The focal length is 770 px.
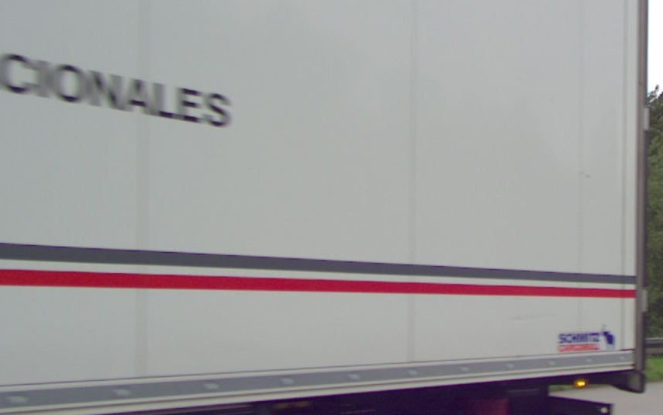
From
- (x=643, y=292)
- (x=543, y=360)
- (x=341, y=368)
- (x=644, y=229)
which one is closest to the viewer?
(x=341, y=368)

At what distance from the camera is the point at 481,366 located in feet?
11.6

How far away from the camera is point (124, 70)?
9.29 ft

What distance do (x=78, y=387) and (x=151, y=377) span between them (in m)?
0.26

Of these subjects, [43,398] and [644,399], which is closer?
[43,398]

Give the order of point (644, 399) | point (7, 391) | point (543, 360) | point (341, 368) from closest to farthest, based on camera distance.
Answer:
point (7, 391), point (341, 368), point (543, 360), point (644, 399)

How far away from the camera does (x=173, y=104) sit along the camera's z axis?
293 cm

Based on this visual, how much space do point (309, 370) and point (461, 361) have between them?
830 mm

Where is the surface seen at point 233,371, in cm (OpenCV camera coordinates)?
(-35, 57, 282)

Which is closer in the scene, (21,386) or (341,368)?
(21,386)

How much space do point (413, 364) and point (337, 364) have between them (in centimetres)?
39

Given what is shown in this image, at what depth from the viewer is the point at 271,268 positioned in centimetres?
305

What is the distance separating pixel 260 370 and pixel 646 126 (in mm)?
2921

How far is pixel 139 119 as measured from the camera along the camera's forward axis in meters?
2.86

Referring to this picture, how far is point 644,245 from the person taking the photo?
77.1ft

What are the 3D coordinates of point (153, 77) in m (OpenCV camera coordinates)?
(-0.61, -0.42, 2.88)

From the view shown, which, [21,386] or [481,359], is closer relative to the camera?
[21,386]

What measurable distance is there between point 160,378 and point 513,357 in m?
1.81

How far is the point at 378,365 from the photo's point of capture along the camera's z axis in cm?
313

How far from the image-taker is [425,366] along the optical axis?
3280mm

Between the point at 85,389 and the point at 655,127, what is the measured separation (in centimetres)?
362

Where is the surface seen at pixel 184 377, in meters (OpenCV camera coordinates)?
(-0.50, 0.56, 2.68)

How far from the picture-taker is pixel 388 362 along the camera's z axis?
10.5ft
